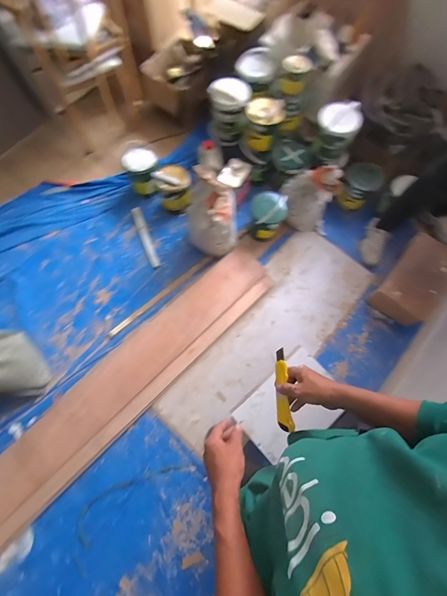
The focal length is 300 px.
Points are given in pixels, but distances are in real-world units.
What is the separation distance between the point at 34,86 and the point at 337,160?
68.05 inches

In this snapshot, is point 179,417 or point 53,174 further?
point 53,174

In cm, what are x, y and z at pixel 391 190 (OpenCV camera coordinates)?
(88.9, -57.0, 160.9)

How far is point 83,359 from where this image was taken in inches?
57.64

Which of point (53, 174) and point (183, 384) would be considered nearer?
point (183, 384)

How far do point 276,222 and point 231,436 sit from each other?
127.7cm

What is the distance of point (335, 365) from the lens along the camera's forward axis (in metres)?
1.479

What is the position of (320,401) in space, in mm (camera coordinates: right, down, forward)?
(176, 189, 553)

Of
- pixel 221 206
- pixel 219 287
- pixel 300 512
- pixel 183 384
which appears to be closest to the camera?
pixel 300 512

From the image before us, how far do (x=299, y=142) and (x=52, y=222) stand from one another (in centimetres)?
148.5

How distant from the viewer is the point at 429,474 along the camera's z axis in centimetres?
23.3

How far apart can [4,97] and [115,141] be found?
57.2cm

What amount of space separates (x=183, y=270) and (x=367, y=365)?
1.052m

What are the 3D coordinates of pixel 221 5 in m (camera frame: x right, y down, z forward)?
(-0.013, -1.588, 1.646)

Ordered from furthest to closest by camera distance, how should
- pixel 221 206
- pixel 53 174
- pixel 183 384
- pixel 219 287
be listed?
pixel 53 174
pixel 219 287
pixel 183 384
pixel 221 206

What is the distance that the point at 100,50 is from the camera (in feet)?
4.813

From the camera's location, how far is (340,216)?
1.719 m

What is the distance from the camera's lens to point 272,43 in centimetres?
156.9

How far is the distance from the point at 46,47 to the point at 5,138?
57.4cm

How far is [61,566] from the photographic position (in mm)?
1236

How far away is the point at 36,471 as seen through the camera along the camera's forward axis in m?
1.341

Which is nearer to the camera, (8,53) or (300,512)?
(300,512)

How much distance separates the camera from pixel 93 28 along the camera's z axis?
1398mm
